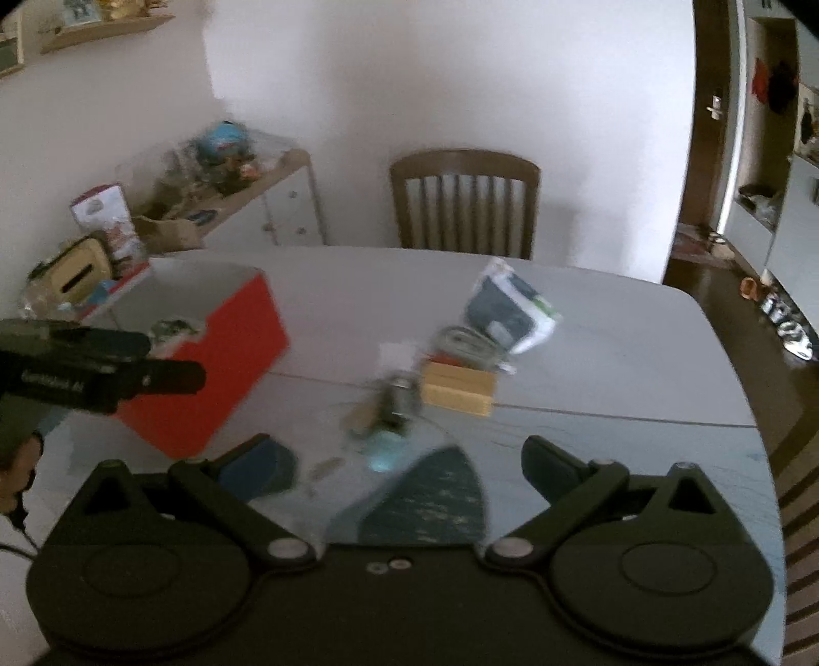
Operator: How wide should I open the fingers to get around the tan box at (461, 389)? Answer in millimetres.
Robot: 41 millimetres
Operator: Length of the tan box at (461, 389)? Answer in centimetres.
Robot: 6.7 centimetres
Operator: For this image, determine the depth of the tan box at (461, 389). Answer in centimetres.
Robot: 34.2 centimetres
